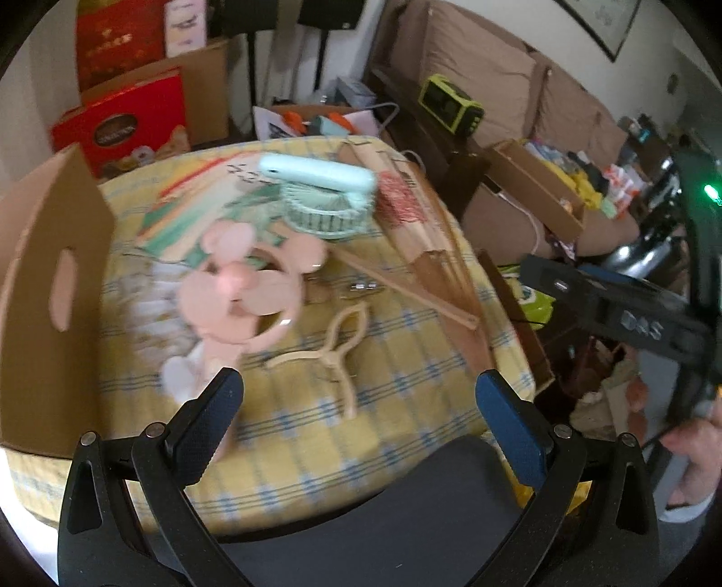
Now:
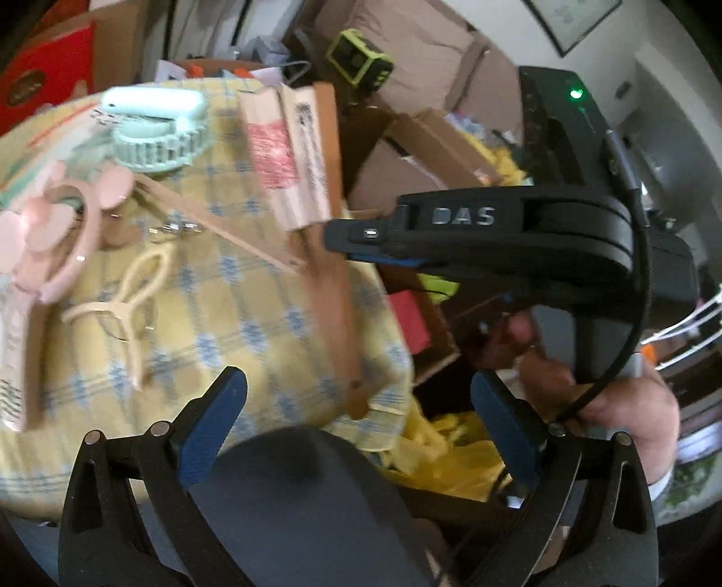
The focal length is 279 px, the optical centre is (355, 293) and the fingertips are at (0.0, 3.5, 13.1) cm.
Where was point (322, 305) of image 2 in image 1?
[474, 345]
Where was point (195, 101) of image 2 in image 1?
[366, 177]
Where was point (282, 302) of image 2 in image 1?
[449, 345]
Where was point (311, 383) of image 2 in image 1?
[473, 404]
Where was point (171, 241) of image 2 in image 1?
[361, 299]
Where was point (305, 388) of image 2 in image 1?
[469, 408]
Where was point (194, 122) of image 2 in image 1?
[366, 196]
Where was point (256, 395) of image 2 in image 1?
[438, 415]
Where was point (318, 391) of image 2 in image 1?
[477, 410]
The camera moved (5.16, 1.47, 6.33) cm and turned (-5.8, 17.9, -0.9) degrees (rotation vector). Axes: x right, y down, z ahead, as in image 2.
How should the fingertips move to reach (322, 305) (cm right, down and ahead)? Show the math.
Match in image 1: (474, 345)
Lens distortion: too large to triangulate
Depth by eye ≈ 17.1 cm
Right of the camera = (x - centre x) × depth / focal length = (322 - 355) × 17.1 / 279 = -2.0 cm
Down from the camera = (y - centre y) × depth / focal length = (305 - 293) × 17.1 / 279 = 0.7 cm
From the fingertips = (right, down, depth) - fingertips = (-2.0, 0.7, 17.1) - (0.0, 3.5, 13.1) = (-2.0, -2.8, 4.0) cm
Between the fingers? no
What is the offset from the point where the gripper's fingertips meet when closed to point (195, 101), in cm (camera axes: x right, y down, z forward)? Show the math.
Match in image 1: (366, 177)
Lens distortion: too large to triangulate
Depth by eye ≈ 13.3 cm
Right of the camera ≈ -11.0 cm
Down from the camera ≈ -13.2 cm
From the fingertips = (right, down, depth) - fingertips = (-11.0, -13.2, 13.3) - (0.0, 3.5, 13.1) = (-11.0, -16.7, 0.2) cm
Between the fingers? no
